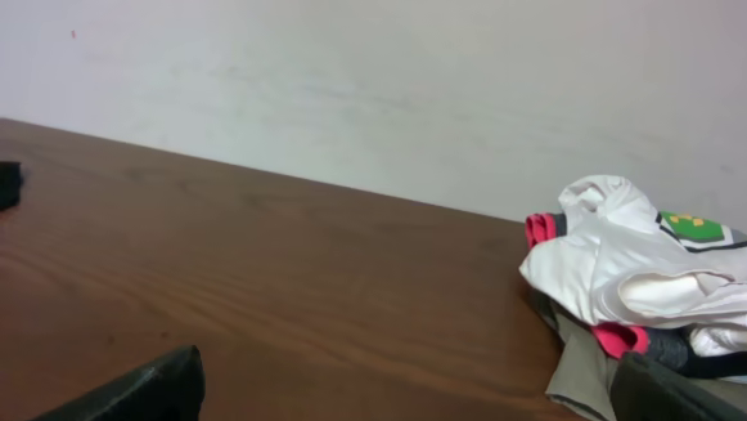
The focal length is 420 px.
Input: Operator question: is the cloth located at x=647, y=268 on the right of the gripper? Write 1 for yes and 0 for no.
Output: 1
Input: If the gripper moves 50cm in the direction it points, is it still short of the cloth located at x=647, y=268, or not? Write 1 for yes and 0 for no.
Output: 0
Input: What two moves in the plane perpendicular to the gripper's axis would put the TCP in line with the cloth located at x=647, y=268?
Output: 19.3cm to the right, 9.7cm down
